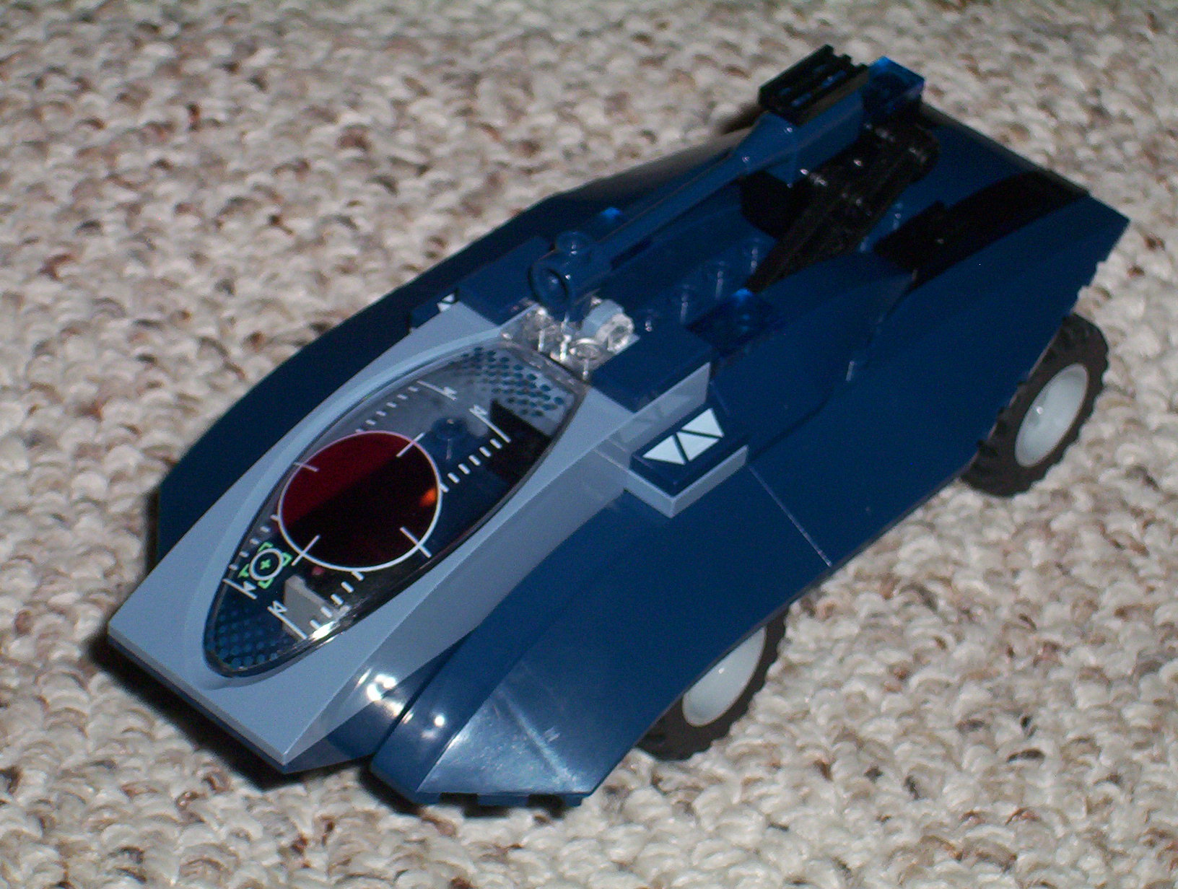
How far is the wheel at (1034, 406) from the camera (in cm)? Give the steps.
Edge pixels: (1097, 327), (987, 492)
Actual size ≈ 3.0 cm
Size in the image = √((1097 - 987)² + (492 - 327)²) = 198 px
Focal length ≈ 4220 px
Depth = focal length × actual size / size in the image = 4220 × 3.0 / 198 = 63.9 cm
